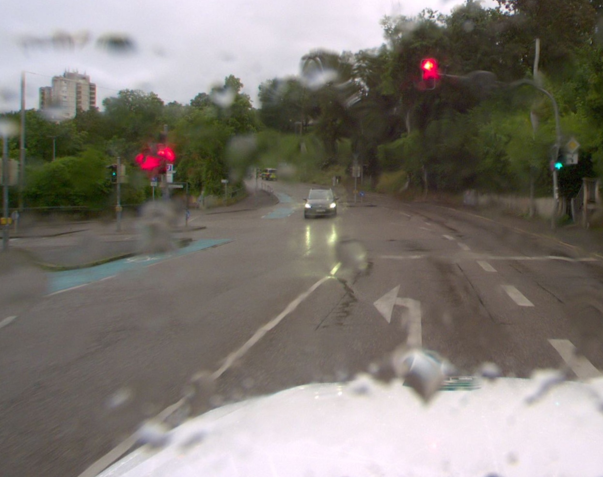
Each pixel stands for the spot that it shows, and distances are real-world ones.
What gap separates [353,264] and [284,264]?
161 centimetres

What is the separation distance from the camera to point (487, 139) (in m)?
26.9

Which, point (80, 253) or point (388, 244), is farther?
point (80, 253)

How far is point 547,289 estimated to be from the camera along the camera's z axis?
7212 millimetres

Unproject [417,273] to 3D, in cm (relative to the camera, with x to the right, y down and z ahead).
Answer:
(228, 70, 897)

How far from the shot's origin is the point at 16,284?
11639 mm

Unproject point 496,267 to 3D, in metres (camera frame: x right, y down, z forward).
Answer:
(4.20, 0.66, 9.55)

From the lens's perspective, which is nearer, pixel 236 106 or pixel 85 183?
pixel 85 183

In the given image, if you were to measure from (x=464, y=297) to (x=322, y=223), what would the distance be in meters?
17.4

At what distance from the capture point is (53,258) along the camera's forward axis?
15.6 metres

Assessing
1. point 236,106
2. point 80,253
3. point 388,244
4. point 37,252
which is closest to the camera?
point 388,244

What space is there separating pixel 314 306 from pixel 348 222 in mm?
17299

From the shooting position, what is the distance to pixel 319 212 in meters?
27.5

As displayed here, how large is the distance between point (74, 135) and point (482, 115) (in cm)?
7728

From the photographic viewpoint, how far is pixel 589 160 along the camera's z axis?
18.0 metres

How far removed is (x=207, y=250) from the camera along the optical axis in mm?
15603

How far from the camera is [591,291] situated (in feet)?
22.8

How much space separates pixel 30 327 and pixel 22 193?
102 ft

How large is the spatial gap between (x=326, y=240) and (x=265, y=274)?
21.0 ft

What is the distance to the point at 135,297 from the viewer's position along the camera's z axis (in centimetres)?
869

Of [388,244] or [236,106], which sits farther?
[236,106]

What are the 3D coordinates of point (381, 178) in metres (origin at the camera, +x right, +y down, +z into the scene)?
(10.37, -7.46, 58.85)

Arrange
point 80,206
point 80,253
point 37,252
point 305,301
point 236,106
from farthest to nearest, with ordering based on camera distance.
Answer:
point 236,106
point 80,206
point 37,252
point 80,253
point 305,301
